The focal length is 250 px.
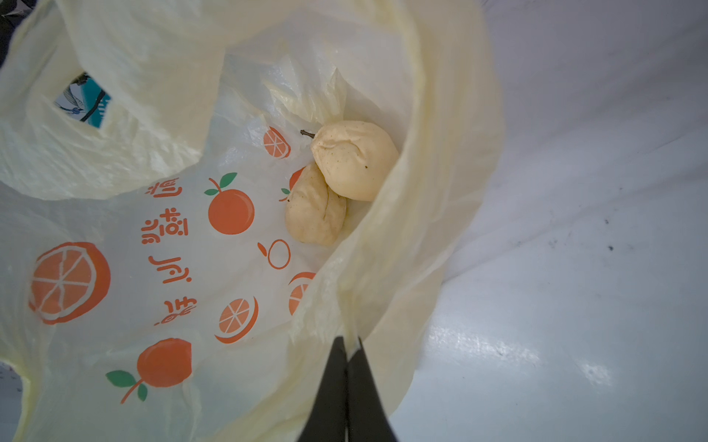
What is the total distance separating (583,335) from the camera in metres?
0.187

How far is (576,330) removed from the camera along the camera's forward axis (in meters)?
0.189

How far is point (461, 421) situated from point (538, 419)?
0.212ft

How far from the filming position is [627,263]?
17.3 cm

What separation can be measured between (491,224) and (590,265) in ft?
0.224

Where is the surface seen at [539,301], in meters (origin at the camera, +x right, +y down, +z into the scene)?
(0.157, 0.068, 0.200)

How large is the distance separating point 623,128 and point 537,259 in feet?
0.331

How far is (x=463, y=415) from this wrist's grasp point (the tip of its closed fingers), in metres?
0.222

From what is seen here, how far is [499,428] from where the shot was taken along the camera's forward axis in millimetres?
220

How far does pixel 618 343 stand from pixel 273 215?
303 mm

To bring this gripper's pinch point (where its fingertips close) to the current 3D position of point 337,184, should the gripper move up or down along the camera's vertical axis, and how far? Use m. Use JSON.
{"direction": "up", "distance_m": 0.073}

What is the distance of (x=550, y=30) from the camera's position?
18.7cm

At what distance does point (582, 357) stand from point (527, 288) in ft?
0.182

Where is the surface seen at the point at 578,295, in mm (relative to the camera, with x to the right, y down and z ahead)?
(176, 59, 187)

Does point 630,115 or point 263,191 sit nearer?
point 630,115

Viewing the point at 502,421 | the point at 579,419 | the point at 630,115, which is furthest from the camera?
the point at 502,421

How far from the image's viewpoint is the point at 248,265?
258mm

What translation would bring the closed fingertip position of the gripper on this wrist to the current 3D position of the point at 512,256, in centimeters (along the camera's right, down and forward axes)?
(14.0, -1.6, 11.3)

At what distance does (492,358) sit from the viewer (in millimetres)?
220

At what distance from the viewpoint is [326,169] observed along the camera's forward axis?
214 millimetres

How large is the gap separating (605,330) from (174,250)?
36.0 cm

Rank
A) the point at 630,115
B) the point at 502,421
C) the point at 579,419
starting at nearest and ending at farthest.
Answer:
the point at 630,115, the point at 579,419, the point at 502,421

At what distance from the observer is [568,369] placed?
0.193m

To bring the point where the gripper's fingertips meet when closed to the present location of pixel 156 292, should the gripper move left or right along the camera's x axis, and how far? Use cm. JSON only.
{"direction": "left", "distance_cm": 16.7}

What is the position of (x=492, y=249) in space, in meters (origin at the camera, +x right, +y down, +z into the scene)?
(0.128, 0.030, 0.215)

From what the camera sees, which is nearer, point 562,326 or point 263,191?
point 562,326
